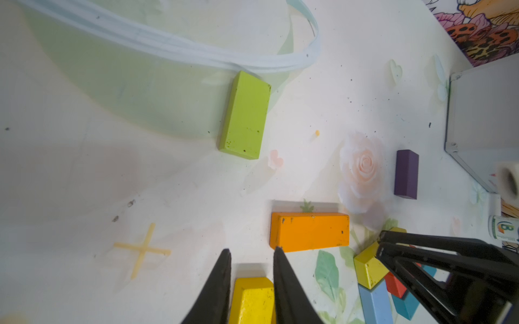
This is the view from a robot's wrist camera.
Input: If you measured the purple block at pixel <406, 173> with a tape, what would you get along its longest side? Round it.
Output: 6 cm
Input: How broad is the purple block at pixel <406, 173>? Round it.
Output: 3 cm
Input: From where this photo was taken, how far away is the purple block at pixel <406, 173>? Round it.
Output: 24 cm
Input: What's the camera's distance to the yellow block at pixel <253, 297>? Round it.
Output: 14 cm
